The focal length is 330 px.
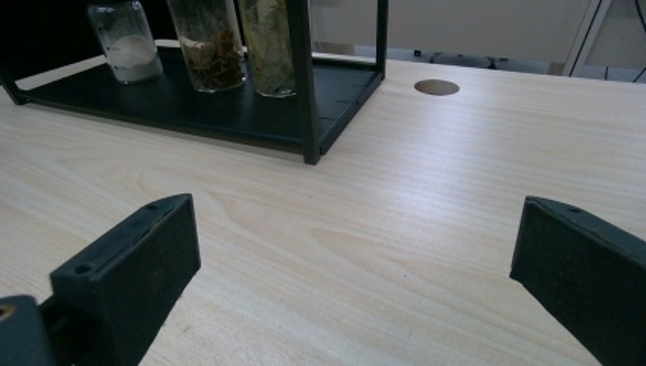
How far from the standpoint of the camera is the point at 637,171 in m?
0.23

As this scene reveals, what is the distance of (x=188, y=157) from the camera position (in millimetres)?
277

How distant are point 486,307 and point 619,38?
151.5 cm

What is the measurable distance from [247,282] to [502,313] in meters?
0.12

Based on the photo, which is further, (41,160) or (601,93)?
(601,93)

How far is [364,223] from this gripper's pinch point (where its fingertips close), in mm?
97

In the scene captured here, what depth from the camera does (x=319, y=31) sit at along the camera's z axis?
1.70m

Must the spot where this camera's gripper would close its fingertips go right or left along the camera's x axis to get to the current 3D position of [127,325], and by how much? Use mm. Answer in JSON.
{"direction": "left", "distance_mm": 47}

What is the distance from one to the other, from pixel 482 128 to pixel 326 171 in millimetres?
151

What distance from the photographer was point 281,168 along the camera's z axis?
10.16 inches

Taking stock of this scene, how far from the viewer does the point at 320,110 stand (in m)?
0.31

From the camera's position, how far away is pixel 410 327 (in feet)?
0.49

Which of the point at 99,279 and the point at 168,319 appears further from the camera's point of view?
the point at 168,319

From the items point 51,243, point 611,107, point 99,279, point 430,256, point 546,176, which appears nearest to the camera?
point 99,279

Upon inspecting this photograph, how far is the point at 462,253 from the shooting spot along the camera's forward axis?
18.3 cm

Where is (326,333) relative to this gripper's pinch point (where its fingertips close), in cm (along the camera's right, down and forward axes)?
(-0.7, 6.2, 3.8)

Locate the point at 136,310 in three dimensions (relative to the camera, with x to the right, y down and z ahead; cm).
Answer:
(-3.7, 2.6, 6.6)

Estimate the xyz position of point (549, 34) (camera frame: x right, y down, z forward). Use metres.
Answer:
(0.868, -0.569, 1.257)

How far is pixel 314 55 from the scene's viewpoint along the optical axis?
485mm

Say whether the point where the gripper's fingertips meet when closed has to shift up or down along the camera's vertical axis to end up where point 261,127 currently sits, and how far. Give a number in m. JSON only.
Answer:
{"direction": "up", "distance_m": 0.056}

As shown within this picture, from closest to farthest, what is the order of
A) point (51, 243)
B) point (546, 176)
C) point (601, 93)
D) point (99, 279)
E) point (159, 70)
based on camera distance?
point (99, 279)
point (51, 243)
point (546, 176)
point (601, 93)
point (159, 70)

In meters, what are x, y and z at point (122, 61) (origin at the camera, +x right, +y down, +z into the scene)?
(-0.235, -0.143, 0.387)

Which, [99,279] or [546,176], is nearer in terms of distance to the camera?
[99,279]

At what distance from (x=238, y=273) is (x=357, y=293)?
0.07 metres

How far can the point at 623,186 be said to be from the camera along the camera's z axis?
0.22 meters

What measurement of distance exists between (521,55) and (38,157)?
1.58 meters

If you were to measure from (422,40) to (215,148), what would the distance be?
1457 mm
